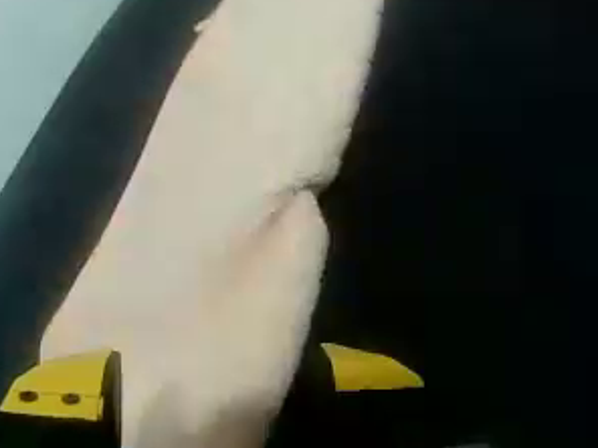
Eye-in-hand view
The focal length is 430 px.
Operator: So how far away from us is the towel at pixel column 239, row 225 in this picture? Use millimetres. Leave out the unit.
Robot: 209
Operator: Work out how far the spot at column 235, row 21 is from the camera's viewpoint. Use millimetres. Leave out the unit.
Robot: 328
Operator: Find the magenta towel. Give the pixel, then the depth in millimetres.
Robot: Magenta towel not found
